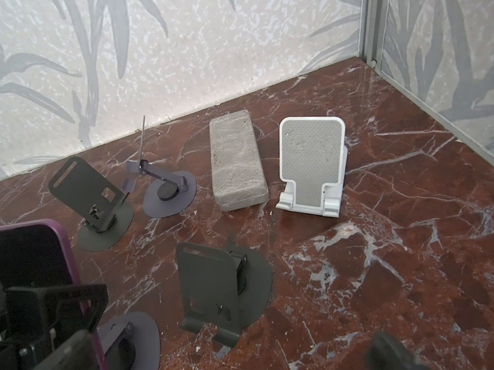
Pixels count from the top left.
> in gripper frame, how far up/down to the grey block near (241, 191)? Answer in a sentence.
The up/down offset of the grey block near (241, 191) from the tool axis, in the tool frame, is 6.4 cm down.
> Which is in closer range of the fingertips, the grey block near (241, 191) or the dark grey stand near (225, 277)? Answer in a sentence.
Between the dark grey stand near (225, 277) and the grey block near (241, 191), the end-of-arm tool is nearest to the dark grey stand.
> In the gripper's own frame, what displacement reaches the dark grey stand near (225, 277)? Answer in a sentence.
In the end effector's own frame, reaching the dark grey stand near (225, 277) takes a move of 0.4 cm left, 7.7 cm down and 11.1 cm forward.
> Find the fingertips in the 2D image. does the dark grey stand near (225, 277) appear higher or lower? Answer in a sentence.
In the 2D image, the dark grey stand near (225, 277) appears higher than the fingertips.
